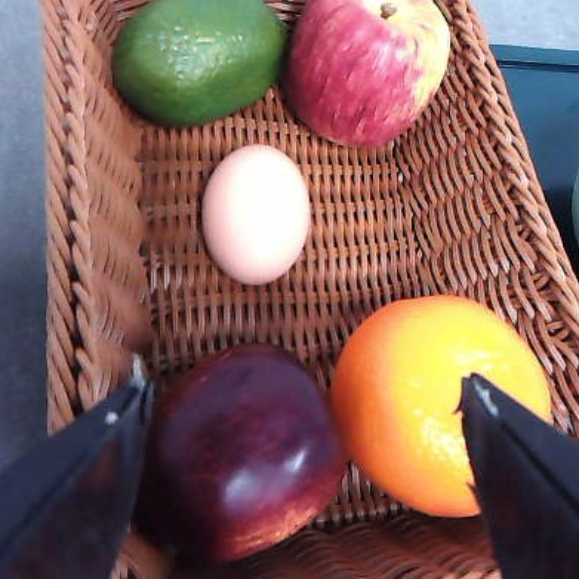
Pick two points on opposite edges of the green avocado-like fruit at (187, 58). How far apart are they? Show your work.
Physical size ≈ 7.5 cm
Edge pixels: (120, 92), (275, 15)
Size in the image = √((275 − 120)² + (92 − 15)²) = 173 px
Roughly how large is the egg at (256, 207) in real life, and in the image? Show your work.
Physical size ≈ 5.7 cm
Edge pixels: (256, 145), (256, 283)
Size in the image = 283 − 145 = 138 px
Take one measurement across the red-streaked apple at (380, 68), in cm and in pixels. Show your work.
Physical size ≈ 6.7 cm
Edge pixels: (295, 30), (434, 92)
Size in the image = √((434 − 295)² + (92 − 30)²) = 152 px
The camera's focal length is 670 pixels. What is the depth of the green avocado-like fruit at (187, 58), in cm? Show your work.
Depth = focal length × physical size ÷ size in the image = 670 × 7.5 ÷ 173 = 29.0 cm
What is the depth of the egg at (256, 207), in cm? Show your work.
Depth = focal length × physical size ÷ size in the image = 670 × 5.7 ÷ 138 = 27.7 cm
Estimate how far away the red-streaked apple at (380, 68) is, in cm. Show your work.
Depth = focal length × physical size ÷ size in the image = 670 × 6.7 ÷ 152 = 29.5 cm
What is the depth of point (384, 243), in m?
0.317
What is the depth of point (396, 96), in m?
0.290
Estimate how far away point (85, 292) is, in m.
0.207
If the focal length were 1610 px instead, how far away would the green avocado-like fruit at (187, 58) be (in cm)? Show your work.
Depth = focal length × physical size ÷ size in the image = 1610 × 7.5 ÷ 173 = 69.8 cm
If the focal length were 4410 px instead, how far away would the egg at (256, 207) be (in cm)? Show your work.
Depth = focal length × physical size ÷ size in the image = 4410 × 5.7 ÷ 138 = 182.2 cm
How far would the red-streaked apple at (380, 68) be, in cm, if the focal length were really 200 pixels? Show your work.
Depth = focal length × physical size ÷ size in the image = 200 × 6.7 ÷ 152 = 8.8 cm
